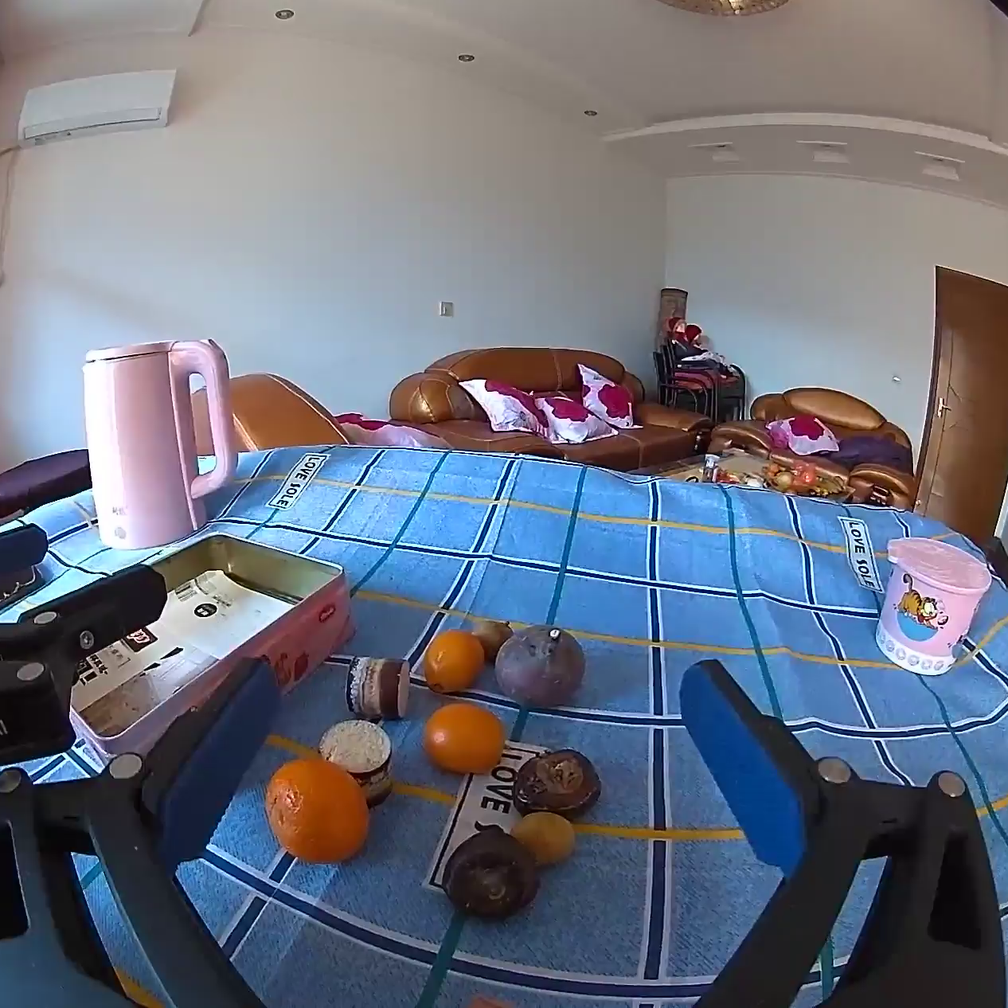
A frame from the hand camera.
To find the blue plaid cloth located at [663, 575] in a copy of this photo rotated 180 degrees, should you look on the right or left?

left

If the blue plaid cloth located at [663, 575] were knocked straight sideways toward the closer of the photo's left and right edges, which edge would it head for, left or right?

right

